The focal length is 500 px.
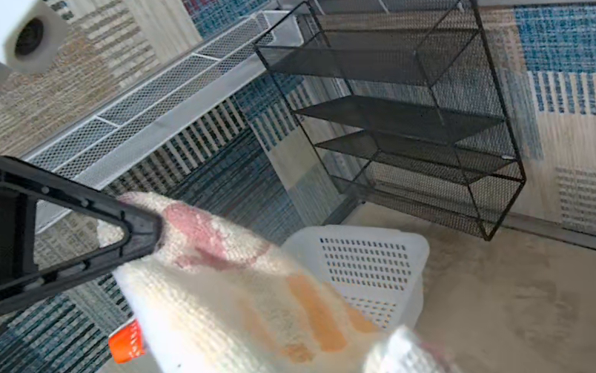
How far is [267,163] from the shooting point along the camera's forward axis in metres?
0.949

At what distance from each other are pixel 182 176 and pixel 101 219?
0.619 meters

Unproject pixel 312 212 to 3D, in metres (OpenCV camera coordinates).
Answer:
(0.039, 0.048, 1.030)

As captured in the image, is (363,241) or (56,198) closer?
(56,198)

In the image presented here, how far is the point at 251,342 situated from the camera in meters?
0.167

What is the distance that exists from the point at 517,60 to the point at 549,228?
0.272m

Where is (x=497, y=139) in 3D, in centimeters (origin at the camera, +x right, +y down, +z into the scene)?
(30.5, -6.8, 71.7)

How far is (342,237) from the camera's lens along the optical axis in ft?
2.629

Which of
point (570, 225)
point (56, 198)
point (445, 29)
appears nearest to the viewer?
point (56, 198)

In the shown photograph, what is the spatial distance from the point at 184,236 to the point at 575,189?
630mm

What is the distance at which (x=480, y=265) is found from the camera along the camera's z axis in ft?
2.448

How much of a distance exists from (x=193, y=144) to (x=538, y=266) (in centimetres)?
57.1

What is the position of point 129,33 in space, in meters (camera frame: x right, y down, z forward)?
(-0.227, -0.204, 0.777)

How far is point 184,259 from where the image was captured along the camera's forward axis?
0.243m

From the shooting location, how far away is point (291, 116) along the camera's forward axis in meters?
0.963

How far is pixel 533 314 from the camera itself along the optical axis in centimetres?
63.9

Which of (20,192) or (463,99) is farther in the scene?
(463,99)

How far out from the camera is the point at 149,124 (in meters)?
0.732

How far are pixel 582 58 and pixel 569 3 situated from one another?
0.235 ft

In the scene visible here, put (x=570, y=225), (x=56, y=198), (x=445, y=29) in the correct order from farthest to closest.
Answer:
1. (x=570, y=225)
2. (x=445, y=29)
3. (x=56, y=198)

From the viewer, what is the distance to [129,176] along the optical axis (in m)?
0.812

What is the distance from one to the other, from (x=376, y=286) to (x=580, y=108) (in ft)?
1.295

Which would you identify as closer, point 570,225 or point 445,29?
point 445,29
